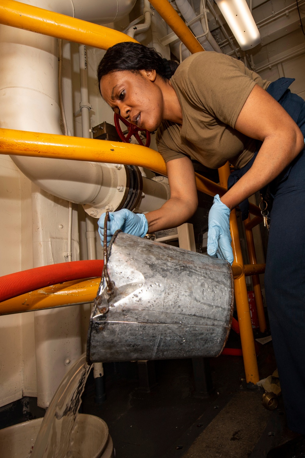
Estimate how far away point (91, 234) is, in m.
1.949
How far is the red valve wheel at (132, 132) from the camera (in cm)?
180.9
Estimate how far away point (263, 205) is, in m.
1.103
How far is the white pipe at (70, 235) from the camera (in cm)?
159.6
